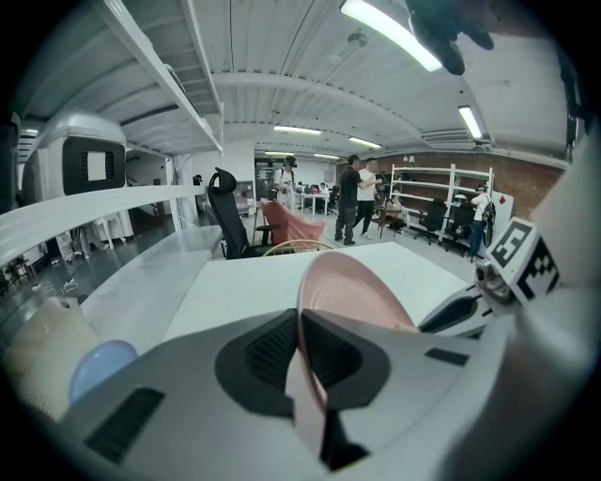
Tell me the distance from the camera to pixel (424, 211). Roughly is fine. Write numbers in words.
Three hundred twenty-four centimetres.
Please report the distance between the lens and the pink plate at (349, 288). Roughly is fine. Write numbers in words.
Eighteen centimetres.
Quick one: depth of pixel (211, 203)? Roughly is fine. Write numbers in words.
Sixty-nine centimetres.
